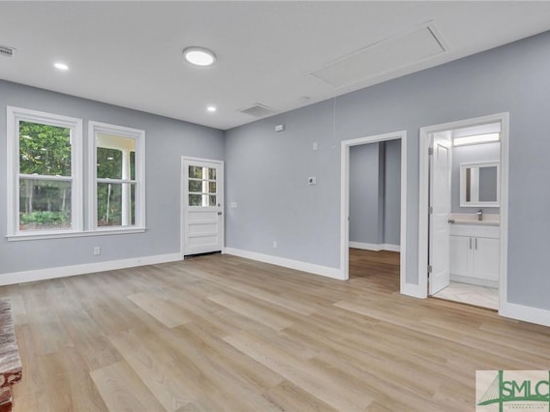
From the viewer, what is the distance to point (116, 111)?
4821mm

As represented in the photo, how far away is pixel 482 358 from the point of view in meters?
2.19

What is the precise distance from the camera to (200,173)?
20.2 ft

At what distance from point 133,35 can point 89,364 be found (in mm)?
2980

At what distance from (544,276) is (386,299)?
1.50 m

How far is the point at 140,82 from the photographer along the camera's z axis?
3878 millimetres

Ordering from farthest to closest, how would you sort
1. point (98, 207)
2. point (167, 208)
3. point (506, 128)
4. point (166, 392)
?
point (167, 208)
point (98, 207)
point (506, 128)
point (166, 392)

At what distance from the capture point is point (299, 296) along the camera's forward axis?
141 inches

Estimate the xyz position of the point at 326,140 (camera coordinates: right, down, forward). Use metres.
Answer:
(0.84, -1.06, 4.60)

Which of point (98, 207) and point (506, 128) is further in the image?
point (98, 207)

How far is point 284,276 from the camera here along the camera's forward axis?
179 inches

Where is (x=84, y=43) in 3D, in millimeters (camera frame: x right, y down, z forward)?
(-2006, -1718, 2884)

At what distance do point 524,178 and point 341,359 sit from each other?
2.60 metres

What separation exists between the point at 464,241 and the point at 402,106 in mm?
2218

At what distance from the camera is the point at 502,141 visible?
3.04 metres

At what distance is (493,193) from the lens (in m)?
4.63

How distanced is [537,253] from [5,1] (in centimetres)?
536

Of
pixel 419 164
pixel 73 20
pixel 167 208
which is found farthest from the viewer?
pixel 167 208

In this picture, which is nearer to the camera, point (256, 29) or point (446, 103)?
point (256, 29)

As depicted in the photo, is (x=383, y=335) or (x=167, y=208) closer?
(x=383, y=335)

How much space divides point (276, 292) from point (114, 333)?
1.91m

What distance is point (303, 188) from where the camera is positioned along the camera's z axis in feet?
16.3

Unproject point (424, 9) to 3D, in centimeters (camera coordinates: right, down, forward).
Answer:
(129, -171, 248)
